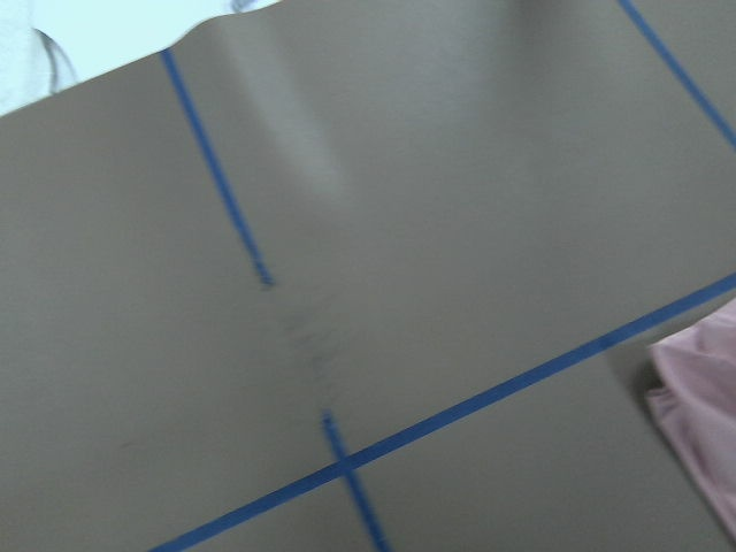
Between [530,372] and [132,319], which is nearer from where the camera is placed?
[530,372]

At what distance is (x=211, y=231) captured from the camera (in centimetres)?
44.0

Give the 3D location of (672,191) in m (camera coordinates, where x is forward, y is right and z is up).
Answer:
(0.425, 0.242, 0.070)

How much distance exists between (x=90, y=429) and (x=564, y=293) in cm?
37.2

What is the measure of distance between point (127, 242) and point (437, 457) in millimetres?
301

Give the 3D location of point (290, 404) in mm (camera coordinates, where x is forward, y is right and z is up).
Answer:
(398, -58, -93)

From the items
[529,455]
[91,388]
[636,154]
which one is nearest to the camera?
[529,455]

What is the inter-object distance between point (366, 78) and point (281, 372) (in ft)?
0.87

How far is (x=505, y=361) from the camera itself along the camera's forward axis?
0.40 m

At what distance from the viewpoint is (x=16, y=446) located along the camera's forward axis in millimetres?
401

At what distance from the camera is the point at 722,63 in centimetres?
45.6

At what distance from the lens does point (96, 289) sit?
1.419ft

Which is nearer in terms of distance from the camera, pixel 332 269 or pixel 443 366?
pixel 443 366

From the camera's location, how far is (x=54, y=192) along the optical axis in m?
0.46

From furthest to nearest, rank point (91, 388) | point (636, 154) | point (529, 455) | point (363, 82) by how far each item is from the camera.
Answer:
point (363, 82) > point (636, 154) > point (91, 388) > point (529, 455)

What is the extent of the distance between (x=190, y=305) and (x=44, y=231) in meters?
0.15

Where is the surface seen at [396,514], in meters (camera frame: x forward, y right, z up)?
(0.372, 0.019, -0.164)

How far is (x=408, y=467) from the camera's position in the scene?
0.38 meters

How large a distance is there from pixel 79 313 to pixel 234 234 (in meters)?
0.14

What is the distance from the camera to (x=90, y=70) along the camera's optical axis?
61.4cm

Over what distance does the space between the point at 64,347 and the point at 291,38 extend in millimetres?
329

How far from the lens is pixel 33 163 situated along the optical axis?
468mm

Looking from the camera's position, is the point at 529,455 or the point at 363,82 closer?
the point at 529,455
